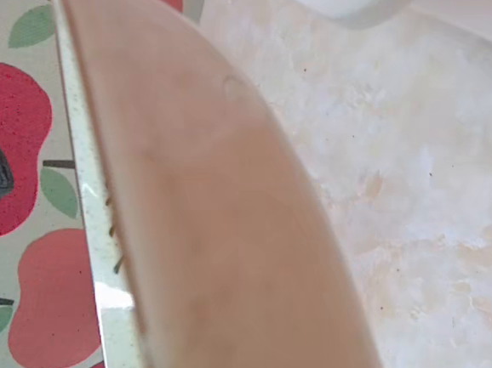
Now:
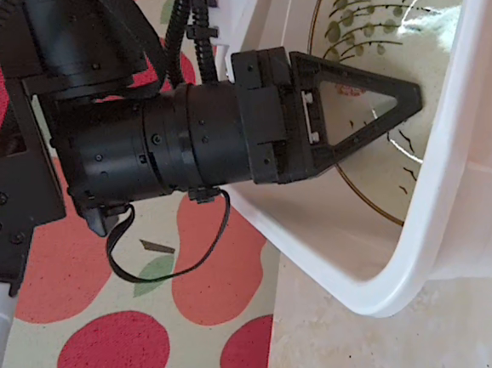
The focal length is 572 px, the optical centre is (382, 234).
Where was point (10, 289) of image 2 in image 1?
moved
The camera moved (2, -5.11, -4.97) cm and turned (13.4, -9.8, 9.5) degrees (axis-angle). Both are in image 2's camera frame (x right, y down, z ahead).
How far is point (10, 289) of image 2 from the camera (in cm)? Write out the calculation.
Match in image 1: it moved, so can't triangulate
Depth by eye ≈ 29.6 cm
